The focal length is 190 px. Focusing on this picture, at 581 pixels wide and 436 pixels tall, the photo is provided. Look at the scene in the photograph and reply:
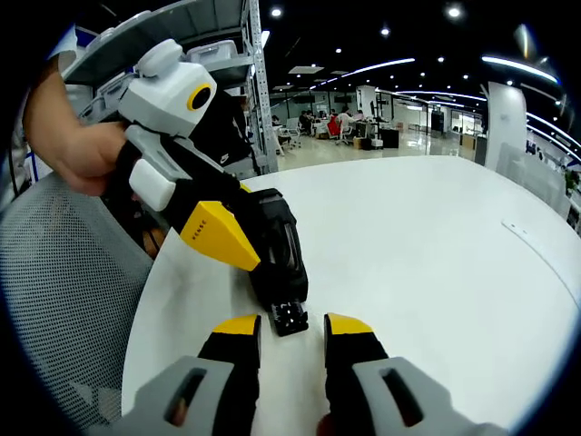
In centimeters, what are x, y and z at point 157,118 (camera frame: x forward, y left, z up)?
(9.8, 10.0, 7.7)

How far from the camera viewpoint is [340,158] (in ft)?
11.73

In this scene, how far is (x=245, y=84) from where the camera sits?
1.11 meters

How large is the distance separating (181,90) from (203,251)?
4.68 inches

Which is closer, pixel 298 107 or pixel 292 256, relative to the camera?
pixel 292 256

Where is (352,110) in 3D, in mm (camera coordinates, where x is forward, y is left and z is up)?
(5372, -1947, 3781)

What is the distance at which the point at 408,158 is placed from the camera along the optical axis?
0.56 metres

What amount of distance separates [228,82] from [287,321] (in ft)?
4.32

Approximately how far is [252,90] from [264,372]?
149.6 centimetres

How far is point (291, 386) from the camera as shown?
0.10m

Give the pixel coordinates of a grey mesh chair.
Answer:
(64, 300)

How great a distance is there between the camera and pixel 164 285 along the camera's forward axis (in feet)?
0.60

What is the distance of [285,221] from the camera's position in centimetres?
13.8

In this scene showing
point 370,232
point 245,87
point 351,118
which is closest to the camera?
point 370,232

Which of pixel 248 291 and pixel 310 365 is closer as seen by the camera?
pixel 310 365

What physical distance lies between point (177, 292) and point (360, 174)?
1.396 ft

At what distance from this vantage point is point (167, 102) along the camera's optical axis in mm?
94

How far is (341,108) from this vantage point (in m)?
5.41
